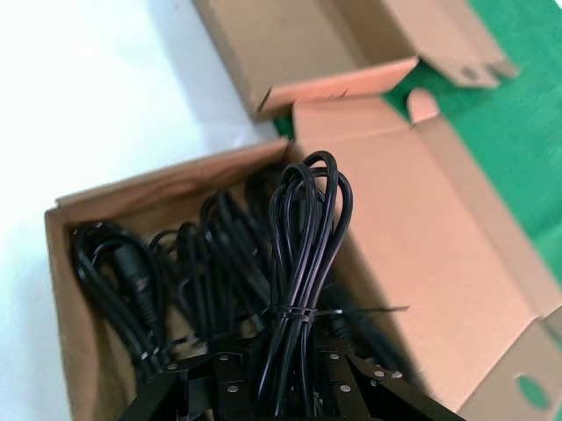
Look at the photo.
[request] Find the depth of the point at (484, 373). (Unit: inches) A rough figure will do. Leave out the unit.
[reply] 10
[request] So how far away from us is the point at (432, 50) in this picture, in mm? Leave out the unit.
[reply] 376
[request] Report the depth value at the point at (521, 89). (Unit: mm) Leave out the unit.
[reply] 458
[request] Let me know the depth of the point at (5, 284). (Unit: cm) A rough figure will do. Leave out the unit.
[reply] 25
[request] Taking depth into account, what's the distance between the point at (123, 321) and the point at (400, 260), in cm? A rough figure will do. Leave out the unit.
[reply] 21
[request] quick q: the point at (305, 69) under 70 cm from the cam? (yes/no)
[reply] yes
